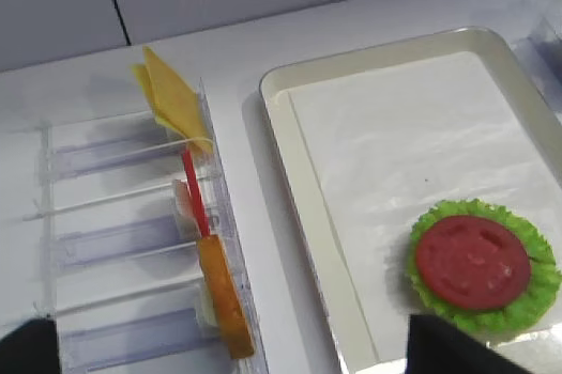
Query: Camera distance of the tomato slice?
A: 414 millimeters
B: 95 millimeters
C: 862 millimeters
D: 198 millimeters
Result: A
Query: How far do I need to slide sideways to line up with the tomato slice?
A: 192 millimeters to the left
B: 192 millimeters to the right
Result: B
